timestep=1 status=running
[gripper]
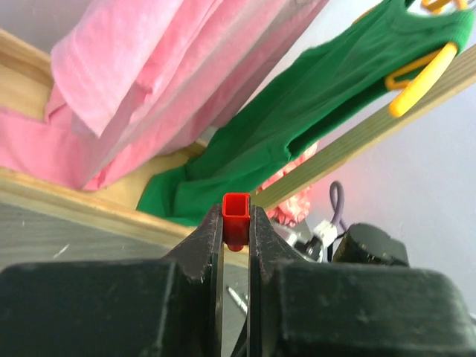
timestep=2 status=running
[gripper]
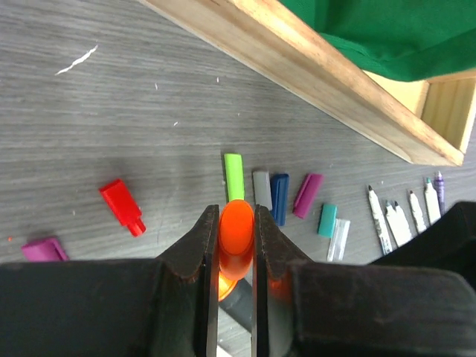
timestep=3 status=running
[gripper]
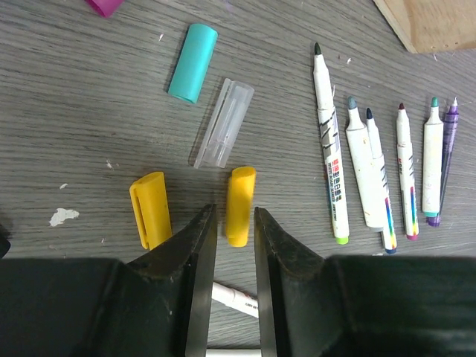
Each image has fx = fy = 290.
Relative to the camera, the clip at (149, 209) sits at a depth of 12 cm.
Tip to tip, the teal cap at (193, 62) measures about 3 cm.
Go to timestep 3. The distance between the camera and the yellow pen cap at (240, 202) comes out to 14 cm.
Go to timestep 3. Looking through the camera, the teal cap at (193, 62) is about 12 cm away.
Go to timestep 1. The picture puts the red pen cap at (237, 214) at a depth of 13 cm.
